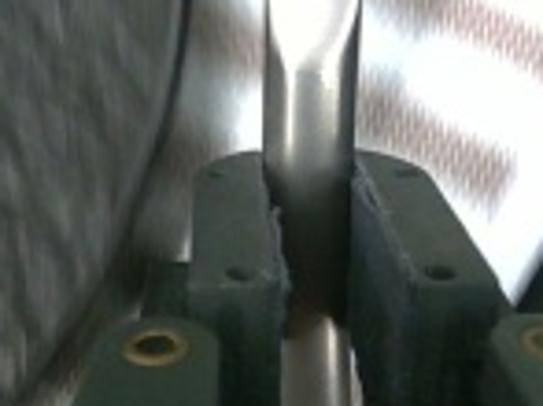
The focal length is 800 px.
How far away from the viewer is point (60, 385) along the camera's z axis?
0.456 feet

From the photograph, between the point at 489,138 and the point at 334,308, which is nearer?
the point at 334,308

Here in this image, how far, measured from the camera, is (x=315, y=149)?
0.304 ft

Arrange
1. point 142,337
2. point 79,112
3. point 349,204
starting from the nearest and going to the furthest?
point 142,337
point 349,204
point 79,112

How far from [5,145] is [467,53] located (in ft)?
0.27

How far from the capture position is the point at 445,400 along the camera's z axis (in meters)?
0.08

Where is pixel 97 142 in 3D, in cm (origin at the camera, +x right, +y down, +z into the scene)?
(-2.8, -1.0, 12.9)

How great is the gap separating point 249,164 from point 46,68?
51 mm

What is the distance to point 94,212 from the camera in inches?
5.05

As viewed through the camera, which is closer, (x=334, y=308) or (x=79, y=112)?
(x=334, y=308)

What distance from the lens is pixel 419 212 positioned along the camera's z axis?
0.09m

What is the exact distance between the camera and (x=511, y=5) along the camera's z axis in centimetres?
14.1

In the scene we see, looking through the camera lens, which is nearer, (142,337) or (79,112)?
(142,337)

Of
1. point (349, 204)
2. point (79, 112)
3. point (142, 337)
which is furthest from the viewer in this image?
point (79, 112)

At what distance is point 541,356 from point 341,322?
0.100 ft

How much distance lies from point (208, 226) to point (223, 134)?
6.4cm

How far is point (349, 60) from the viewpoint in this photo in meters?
0.09

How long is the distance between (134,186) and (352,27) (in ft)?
0.18

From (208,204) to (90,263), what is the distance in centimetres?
4.8

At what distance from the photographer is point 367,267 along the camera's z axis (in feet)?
0.29

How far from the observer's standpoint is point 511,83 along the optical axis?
0.14m

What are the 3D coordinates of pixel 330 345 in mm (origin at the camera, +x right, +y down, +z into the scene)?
(7, 17, 96)

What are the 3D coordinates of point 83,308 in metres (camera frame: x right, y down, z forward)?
(-0.031, 0.017, 0.131)
